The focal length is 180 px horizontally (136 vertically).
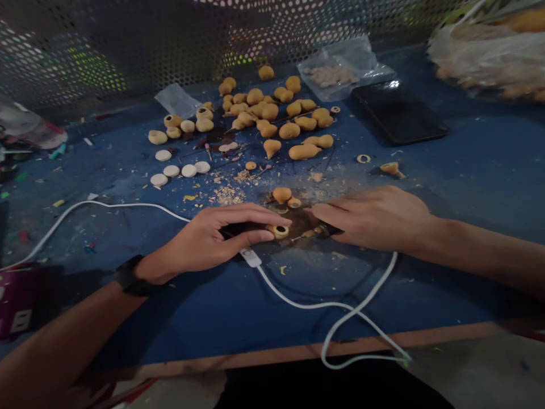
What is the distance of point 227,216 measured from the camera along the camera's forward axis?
17.2 cm

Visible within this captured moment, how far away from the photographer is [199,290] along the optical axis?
0.206 metres

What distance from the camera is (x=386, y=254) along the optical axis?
0.226 metres

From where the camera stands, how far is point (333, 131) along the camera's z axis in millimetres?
309

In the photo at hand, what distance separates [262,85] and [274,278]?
0.462m

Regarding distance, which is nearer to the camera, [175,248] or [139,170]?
[175,248]

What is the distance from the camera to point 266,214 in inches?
7.16

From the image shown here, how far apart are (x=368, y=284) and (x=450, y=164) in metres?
0.241

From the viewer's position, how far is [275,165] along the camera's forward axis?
0.281 metres

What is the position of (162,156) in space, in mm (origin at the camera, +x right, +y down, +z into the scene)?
(-188, -108, 286)

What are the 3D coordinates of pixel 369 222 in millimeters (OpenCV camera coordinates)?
(84, 21, 171)

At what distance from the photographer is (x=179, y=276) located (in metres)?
0.208

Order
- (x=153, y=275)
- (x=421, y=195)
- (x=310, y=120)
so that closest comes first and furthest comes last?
(x=153, y=275) → (x=421, y=195) → (x=310, y=120)

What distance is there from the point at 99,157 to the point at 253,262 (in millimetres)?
377

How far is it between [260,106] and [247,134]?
0.057 meters

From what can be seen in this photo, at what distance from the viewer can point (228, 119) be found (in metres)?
0.323

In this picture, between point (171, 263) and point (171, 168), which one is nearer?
point (171, 263)

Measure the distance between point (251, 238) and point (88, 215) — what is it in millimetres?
282

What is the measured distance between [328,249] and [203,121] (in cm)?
32.4

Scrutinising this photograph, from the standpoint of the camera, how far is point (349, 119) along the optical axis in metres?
0.320

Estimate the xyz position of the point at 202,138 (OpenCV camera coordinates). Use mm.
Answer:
(-126, -154, 308)

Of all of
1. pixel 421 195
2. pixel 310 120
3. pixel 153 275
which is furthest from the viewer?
pixel 310 120

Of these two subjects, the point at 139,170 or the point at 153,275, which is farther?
the point at 139,170
